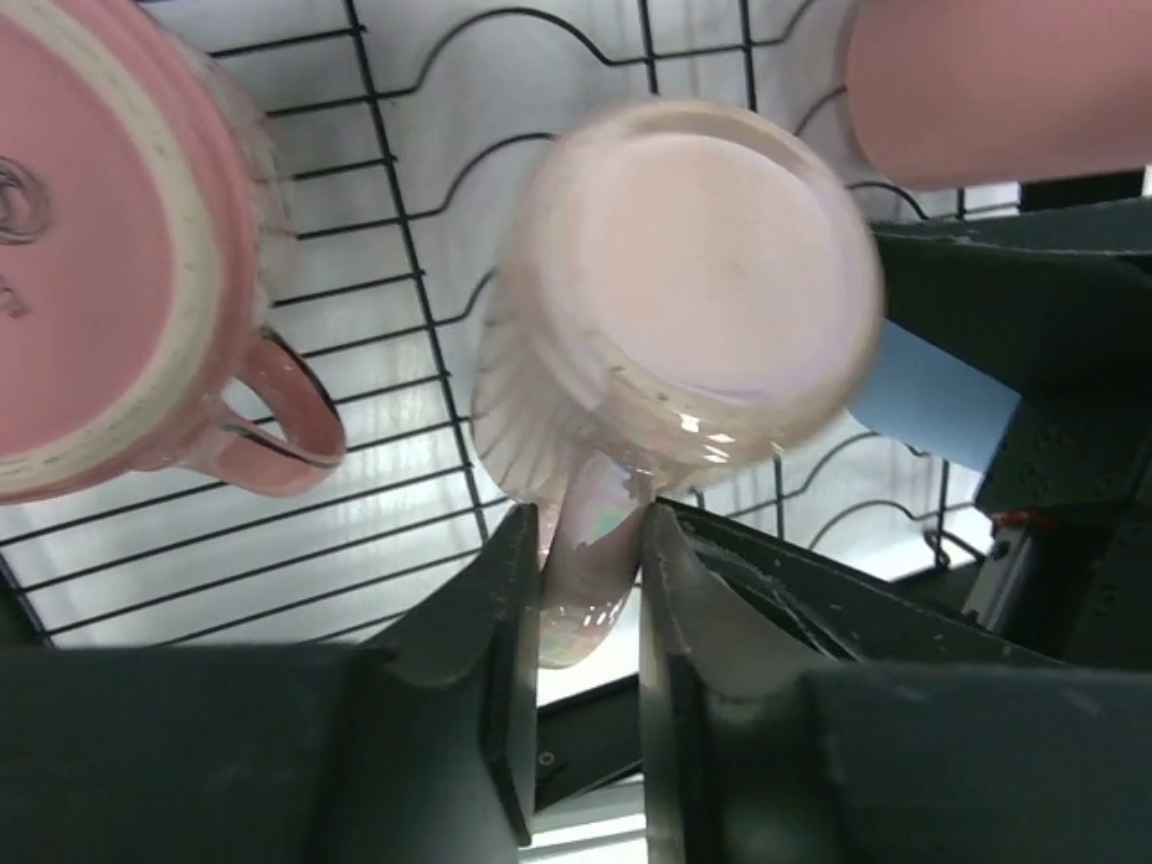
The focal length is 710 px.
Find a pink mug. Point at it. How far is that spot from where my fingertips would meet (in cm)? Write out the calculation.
Where the fingertips would meet: pixel (589, 523), depth ≈ 14.9 cm
Pink mug: pixel (150, 242), depth ≈ 10.3 cm
Ahead = object depth − fingertip depth = 10.3 − 14.9 = -4.6 cm
Right of the fingertips ≈ -6.6 cm
Down from the fingertips ≈ -4.8 cm
Distance = √(ahead² + right² + down²) = √((-4.6)² + (-6.6)² + (-4.8)²) = 9.4 cm
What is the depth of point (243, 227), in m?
0.107
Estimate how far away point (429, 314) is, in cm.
23.8
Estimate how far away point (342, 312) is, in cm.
23.0
